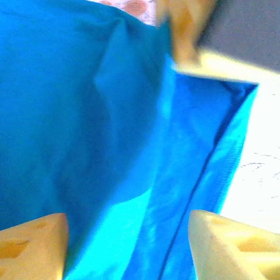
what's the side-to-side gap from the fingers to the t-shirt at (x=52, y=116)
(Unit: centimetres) 7.0 cm to the left
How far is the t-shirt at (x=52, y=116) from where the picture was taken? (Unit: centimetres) 21.3 cm
